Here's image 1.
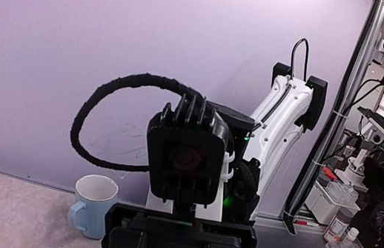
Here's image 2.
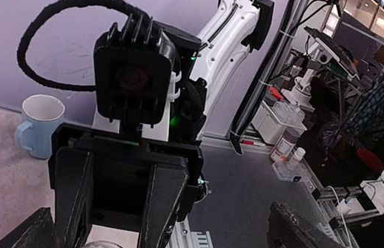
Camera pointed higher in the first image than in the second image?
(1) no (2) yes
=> 2
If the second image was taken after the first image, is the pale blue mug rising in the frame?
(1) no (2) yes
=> 2
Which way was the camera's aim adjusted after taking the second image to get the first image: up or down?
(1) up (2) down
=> 1
